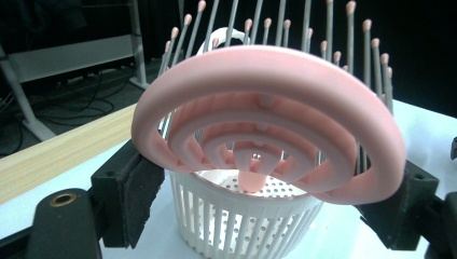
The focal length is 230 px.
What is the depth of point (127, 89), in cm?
175.3
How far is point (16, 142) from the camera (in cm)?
119.9
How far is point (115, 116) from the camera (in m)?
0.368
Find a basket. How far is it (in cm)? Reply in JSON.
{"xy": [243, 221], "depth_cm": 12.4}
